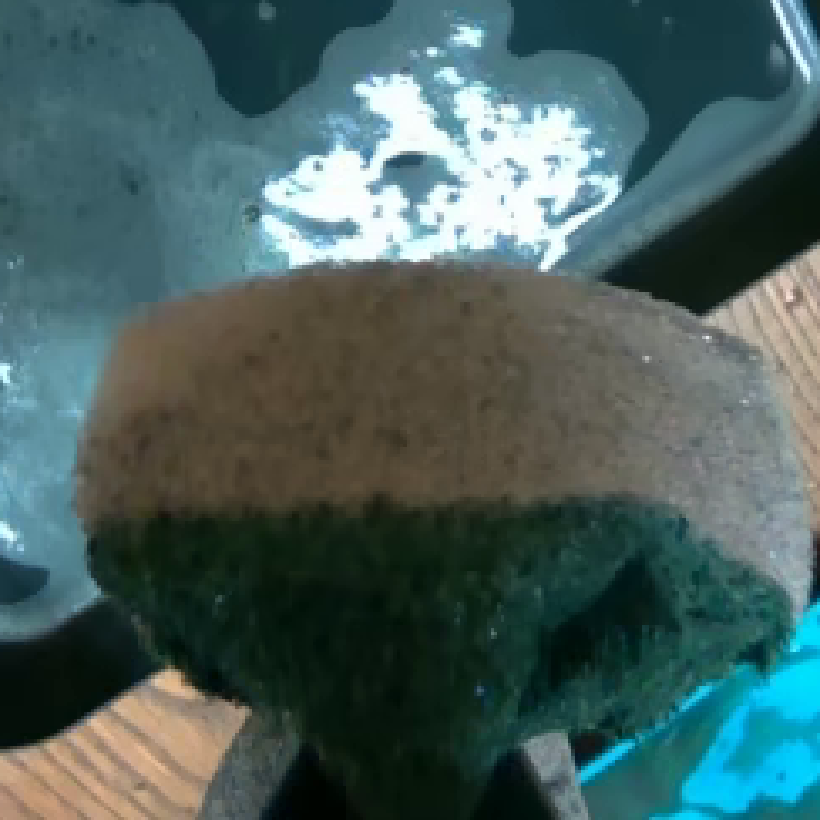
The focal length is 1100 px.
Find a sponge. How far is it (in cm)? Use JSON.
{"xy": [448, 515], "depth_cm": 7.5}
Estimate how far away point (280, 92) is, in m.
0.24
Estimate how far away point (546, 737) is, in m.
0.09
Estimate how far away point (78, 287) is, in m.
0.25
